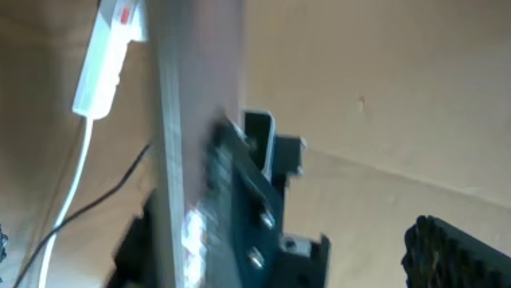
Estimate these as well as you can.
[request] How far must I push the gripper forward so the fingertips line up with the white adapter @ (120, 18) in m? Digits only.
[reply] 0.391
[request] How much lateral travel brings the tool tip in line with the white adapter @ (120, 18) in m?
[reply] 0.095 left
